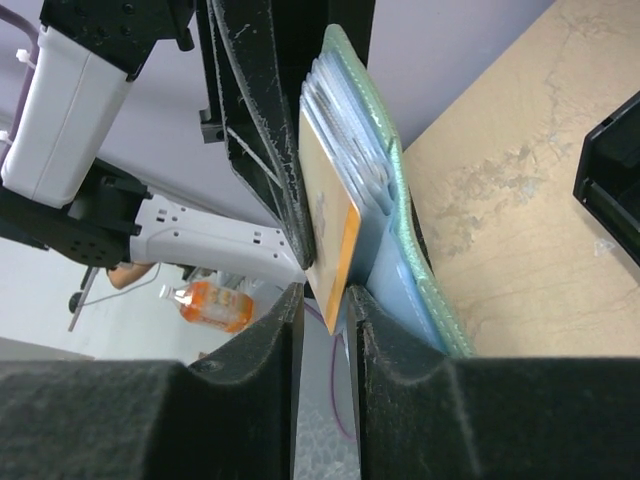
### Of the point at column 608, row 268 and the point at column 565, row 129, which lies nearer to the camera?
The point at column 608, row 268

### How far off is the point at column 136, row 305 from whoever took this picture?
2.714 metres

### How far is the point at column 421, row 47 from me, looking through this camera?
0.581 metres

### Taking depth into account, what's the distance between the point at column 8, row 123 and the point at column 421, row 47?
0.665 metres

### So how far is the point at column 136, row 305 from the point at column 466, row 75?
2.695 metres

